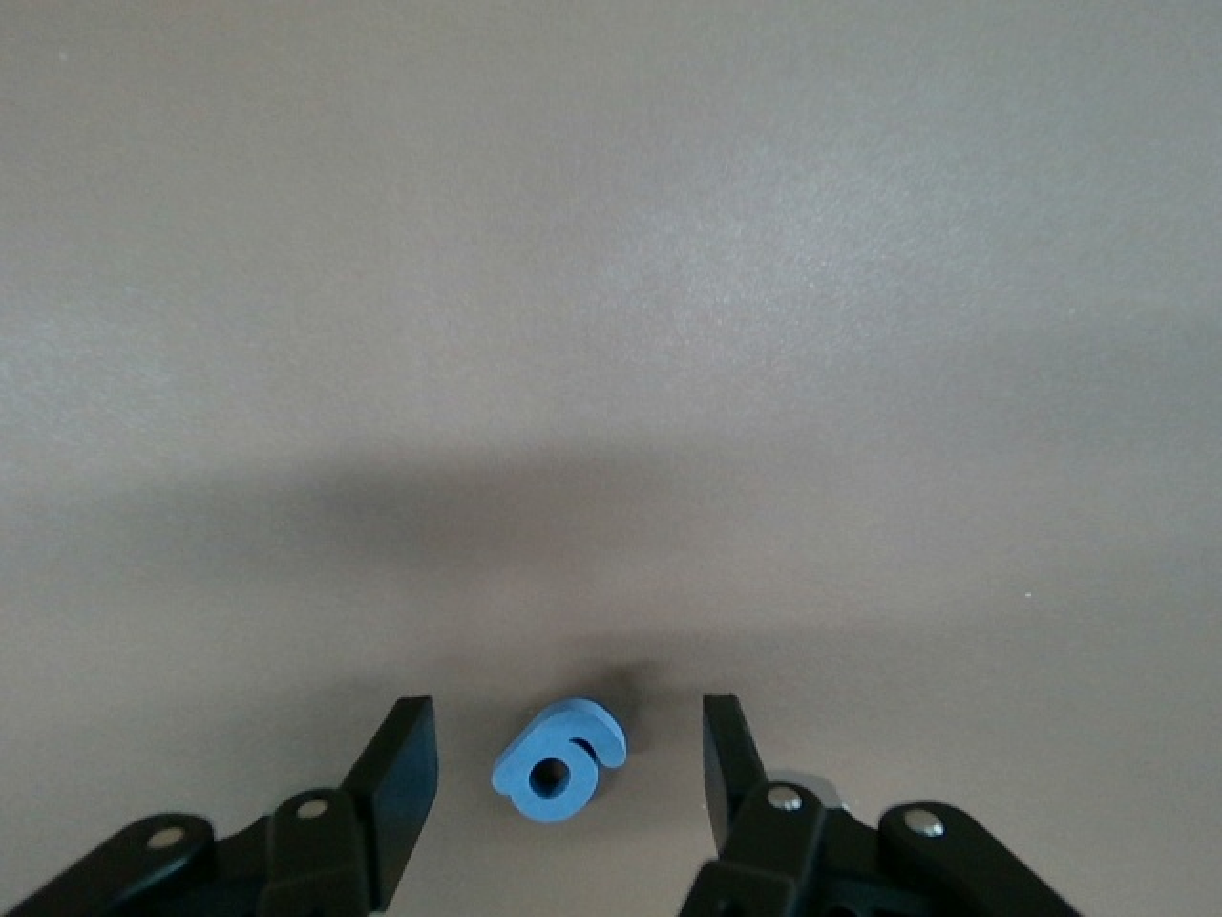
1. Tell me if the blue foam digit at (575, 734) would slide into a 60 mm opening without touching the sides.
Yes.
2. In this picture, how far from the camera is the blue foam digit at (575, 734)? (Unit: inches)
7.2 in.
